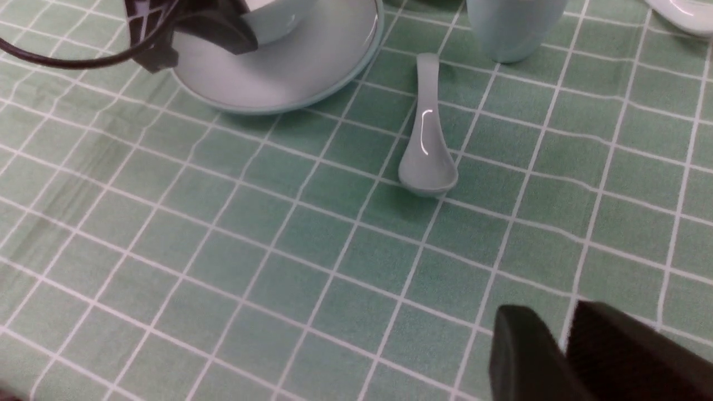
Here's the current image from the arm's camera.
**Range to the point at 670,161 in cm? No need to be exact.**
35 cm.

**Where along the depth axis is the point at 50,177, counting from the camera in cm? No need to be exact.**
40 cm.

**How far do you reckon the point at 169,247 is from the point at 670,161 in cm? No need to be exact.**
35 cm.

